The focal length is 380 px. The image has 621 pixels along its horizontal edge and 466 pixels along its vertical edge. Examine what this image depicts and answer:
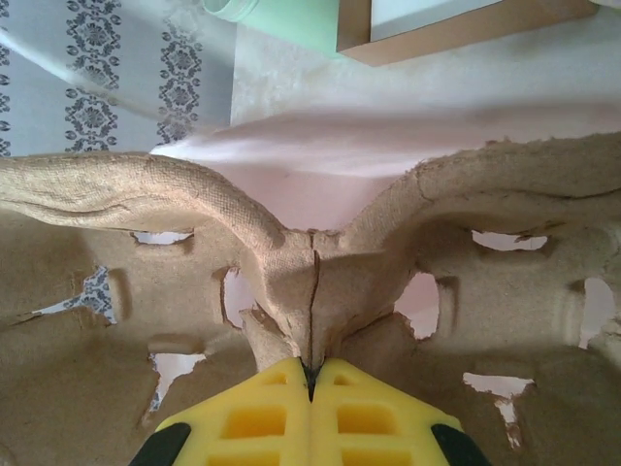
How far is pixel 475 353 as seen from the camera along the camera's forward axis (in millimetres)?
110

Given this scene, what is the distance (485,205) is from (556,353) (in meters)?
0.056

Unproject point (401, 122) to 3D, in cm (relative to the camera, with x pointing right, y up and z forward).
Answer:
(9.3, 11.7, 39.1)

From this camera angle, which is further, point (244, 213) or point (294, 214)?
point (294, 214)

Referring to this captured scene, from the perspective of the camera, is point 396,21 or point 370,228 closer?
point 370,228

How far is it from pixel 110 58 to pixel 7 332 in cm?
60.0

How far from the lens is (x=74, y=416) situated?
11.2cm

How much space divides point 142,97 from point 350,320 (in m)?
0.647

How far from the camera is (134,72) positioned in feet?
1.977

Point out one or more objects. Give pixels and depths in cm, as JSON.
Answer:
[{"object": "brown pulp cup carrier", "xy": [320, 282], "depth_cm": 8.5}, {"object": "pale mint-green holder", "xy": [291, 19], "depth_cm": 37.7}]

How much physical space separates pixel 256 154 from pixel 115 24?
289 millimetres

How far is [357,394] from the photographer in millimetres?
73

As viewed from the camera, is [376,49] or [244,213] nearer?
[244,213]

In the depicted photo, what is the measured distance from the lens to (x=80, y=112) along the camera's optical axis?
0.564 m

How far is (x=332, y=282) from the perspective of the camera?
8.6cm

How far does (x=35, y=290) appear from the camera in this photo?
0.109m

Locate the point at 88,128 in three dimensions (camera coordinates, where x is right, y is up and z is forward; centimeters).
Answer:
(-33.8, 16.5, 57.6)

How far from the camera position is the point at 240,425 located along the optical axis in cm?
6.9
